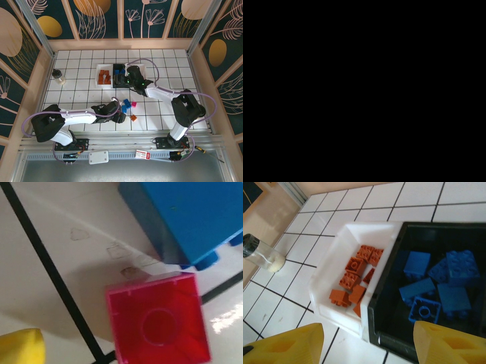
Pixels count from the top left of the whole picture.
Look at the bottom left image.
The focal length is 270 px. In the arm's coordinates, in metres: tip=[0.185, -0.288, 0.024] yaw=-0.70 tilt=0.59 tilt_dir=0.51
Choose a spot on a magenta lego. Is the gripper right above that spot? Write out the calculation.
Magenta lego: at (158, 328)
Spot straight below the gripper: (147, 342)
Error right in the image ≈ 0.003 m
Error up in the image ≈ 0.005 m
Image right, in the arm's axes = (cos(yaw), sin(yaw)) = (cos(-0.70), sin(-0.70)) = (0.765, -0.644)
Image up, in the arm's axes = (-sin(yaw), cos(yaw)) = (0.644, 0.765)
Move = error right × image right + error up × image up = 0.003 × (0.765, -0.644) + 0.005 × (0.644, 0.765) = (0.006, 0.002) m
New position = tip + move = (0.185, -0.288) + (0.006, 0.002) = (0.191, -0.286) m
Length of the move = √(0.006² + 0.002²) = 0.006 m
Lined up (within 0.02 m)? 0.006 < 0.02, so yes
